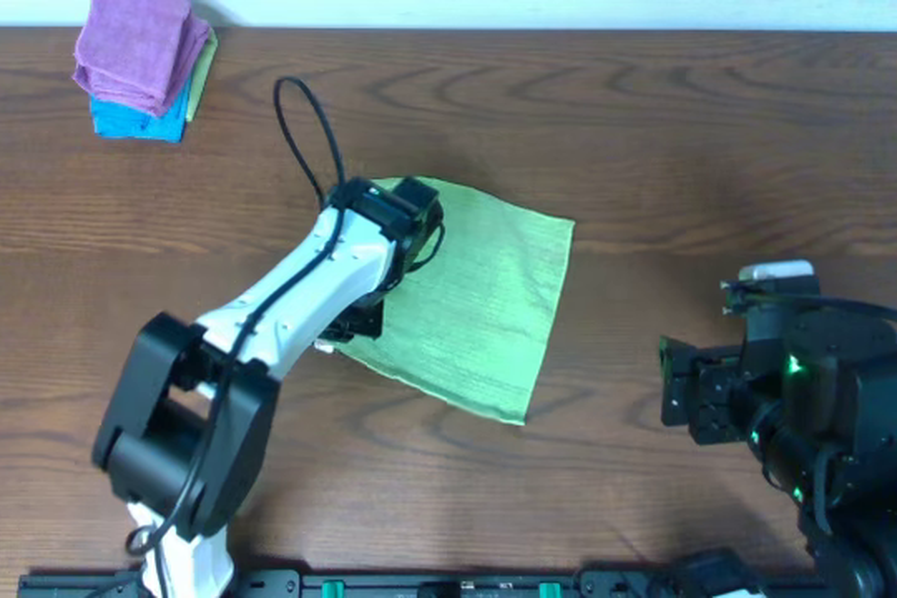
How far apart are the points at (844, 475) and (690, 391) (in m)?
0.152
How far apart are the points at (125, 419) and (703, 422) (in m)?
0.396
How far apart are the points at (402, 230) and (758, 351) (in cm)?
27.8
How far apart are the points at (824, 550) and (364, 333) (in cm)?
47.1
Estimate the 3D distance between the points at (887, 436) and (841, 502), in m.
0.045
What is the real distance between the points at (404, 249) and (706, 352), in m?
0.246
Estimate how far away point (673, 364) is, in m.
0.549
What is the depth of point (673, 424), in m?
0.578
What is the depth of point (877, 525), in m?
0.384
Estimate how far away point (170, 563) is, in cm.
58.4
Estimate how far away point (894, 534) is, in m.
0.379
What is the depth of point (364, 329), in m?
0.778
